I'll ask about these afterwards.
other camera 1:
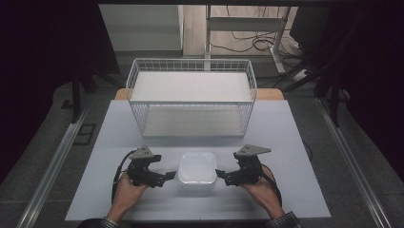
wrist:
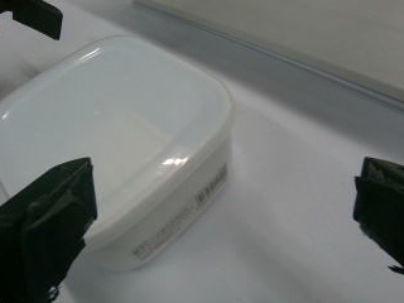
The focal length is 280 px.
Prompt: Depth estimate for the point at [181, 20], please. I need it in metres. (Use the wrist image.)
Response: 0.307m

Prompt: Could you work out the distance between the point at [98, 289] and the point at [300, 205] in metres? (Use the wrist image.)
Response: 0.127m

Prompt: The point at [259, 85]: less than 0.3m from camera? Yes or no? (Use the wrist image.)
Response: yes

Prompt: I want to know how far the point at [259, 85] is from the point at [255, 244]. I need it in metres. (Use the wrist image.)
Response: 0.133m

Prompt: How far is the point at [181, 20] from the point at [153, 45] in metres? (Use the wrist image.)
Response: 0.046m

